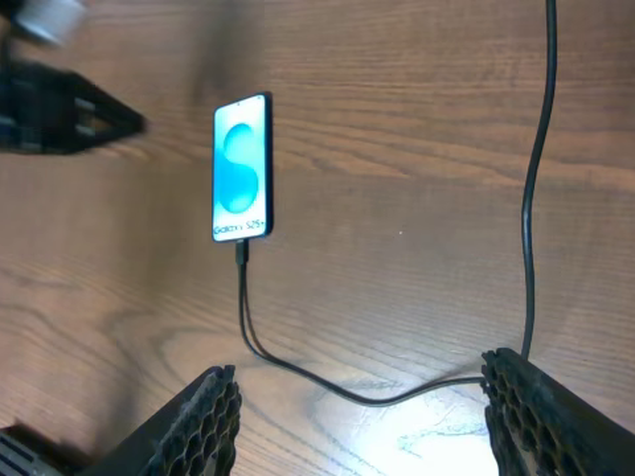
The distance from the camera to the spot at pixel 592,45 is 32.0 centimetres.
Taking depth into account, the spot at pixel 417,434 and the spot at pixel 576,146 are 26.2 centimetres apart.
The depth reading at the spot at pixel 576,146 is 31.6 centimetres.
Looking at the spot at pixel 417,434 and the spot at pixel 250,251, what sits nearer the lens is the spot at pixel 417,434.
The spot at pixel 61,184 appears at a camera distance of 64.4 centimetres.
